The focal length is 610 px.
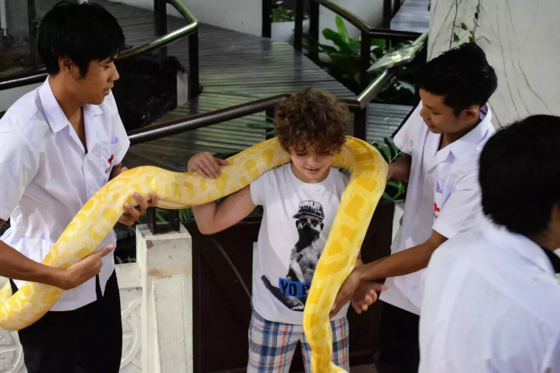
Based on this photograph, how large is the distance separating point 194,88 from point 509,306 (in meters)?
5.05

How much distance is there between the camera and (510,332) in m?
1.08

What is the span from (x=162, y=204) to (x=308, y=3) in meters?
6.44

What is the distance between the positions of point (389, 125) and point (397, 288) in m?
3.19

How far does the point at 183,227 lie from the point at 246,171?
70 cm

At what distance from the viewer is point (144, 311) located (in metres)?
2.75

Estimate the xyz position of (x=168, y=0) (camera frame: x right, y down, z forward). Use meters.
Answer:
(-1.16, -1.94, 6.35)

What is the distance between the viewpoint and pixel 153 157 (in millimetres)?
4609

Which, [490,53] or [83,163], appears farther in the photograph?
[490,53]

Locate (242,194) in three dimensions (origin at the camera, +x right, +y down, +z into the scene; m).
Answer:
(-0.13, 0.03, 2.12)

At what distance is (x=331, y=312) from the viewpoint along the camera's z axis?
207 centimetres

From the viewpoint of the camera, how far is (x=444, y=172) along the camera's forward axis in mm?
2076

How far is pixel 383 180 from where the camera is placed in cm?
218

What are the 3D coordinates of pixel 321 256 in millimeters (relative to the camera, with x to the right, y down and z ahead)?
(137, 232, 2027)

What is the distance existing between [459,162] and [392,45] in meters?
5.27

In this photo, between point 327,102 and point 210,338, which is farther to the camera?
point 210,338

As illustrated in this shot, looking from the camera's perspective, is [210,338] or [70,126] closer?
[70,126]

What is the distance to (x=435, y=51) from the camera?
3141 mm

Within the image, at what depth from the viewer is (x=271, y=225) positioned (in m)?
2.08

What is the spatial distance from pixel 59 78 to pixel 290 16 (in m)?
6.43

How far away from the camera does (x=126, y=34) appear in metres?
7.07
